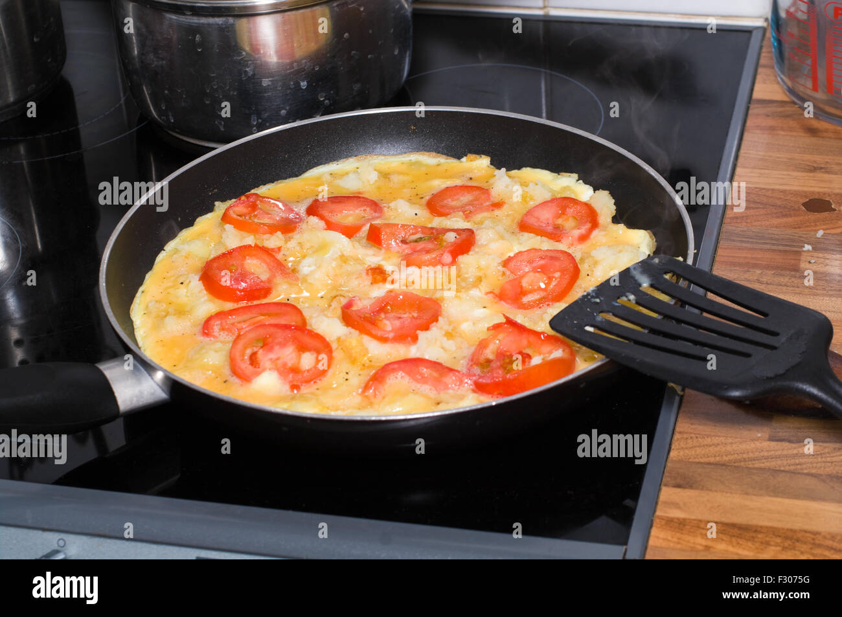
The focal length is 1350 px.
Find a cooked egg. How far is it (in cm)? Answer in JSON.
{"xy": [346, 280], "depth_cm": 68.1}
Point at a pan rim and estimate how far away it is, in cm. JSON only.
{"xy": [367, 417], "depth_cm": 54.8}
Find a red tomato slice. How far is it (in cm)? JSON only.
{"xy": [418, 376], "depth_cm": 60.6}
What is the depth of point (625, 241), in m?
0.70
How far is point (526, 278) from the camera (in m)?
0.67
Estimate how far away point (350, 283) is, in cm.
67.8
